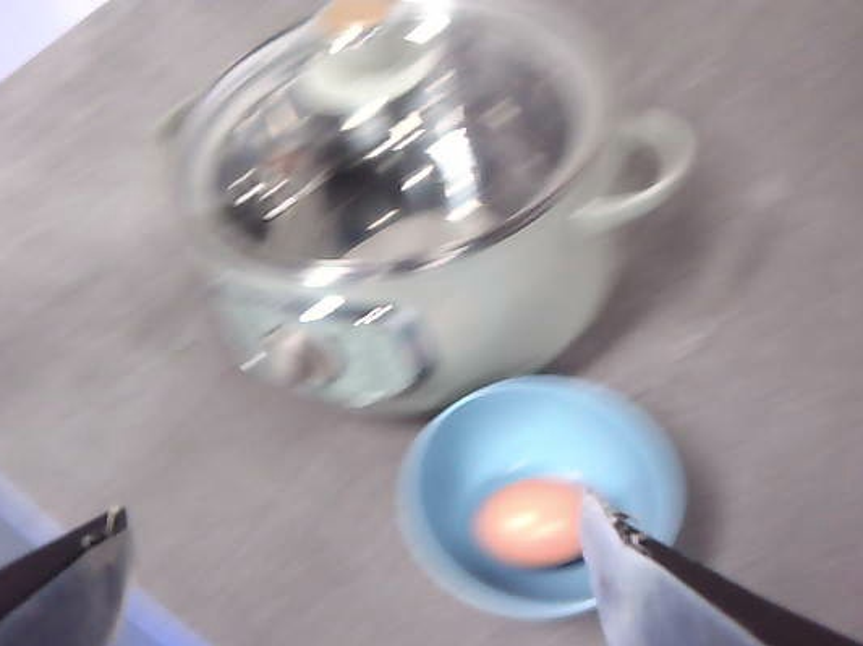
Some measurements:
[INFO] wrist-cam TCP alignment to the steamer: right: 2.7 centimetres, up: 0.0 centimetres
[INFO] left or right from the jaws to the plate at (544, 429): right
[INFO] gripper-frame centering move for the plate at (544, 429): right: 9.7 centimetres, down: 8.8 centimetres
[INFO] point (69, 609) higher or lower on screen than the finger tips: lower
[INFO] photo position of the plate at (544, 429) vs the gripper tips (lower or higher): higher
